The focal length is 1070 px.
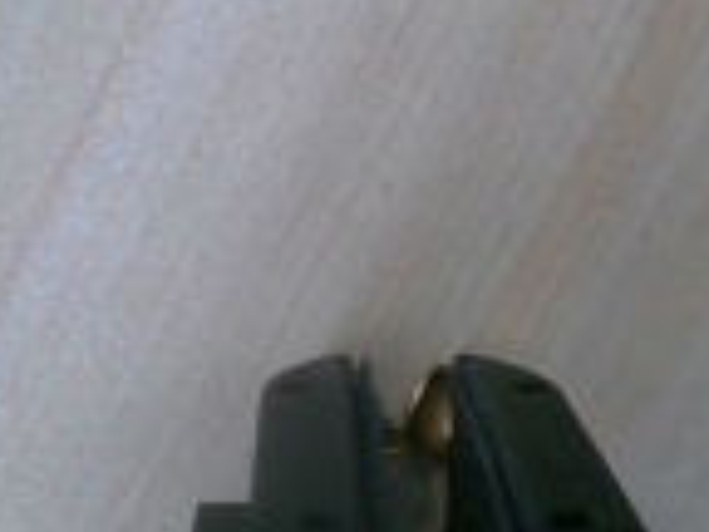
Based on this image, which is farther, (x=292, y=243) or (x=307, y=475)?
(x=292, y=243)

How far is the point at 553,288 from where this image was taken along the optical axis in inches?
4.50

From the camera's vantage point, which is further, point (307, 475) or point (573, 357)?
point (573, 357)

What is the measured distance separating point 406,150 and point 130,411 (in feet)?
0.13

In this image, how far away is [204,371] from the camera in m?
0.11

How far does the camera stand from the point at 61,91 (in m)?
0.11

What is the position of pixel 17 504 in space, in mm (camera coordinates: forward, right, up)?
(110, -36, -25)

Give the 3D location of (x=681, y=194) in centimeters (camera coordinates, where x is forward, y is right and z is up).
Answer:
(11.5, 3.4, 0.7)

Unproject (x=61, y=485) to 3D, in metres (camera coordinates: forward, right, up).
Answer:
(0.111, -0.031, -0.023)

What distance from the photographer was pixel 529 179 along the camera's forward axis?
4.50 inches

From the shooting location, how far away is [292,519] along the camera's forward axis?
7.5cm

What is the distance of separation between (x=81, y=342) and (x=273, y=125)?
0.099ft

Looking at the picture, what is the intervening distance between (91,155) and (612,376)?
0.195 feet

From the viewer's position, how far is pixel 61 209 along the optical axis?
0.11 metres

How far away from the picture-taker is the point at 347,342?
11.3 cm

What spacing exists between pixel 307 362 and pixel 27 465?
32 mm

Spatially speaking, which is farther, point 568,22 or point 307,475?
point 568,22

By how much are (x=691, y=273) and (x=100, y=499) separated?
67 mm

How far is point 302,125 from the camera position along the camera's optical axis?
0.370 feet

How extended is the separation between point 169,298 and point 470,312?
0.03m

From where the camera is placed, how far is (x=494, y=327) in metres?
0.11
